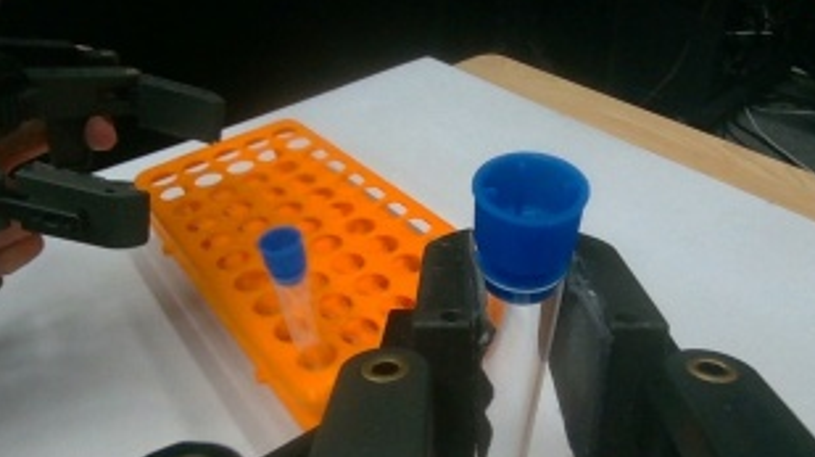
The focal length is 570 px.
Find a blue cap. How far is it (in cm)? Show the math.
Pixel: (531, 188)
Edge pixels: (530, 154), (530, 299)
Span in the image = 299 − 154 = 145 px
Physical span ≈ 2.0 cm
Distance from the camera = focal length × physical span ÷ span in the image = 570 × 2.0 ÷ 145 = 7.9 cm
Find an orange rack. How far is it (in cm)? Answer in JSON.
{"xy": [270, 178], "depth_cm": 37.3}
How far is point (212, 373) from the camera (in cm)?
31.0
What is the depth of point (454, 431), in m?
0.081
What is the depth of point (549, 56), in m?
1.601
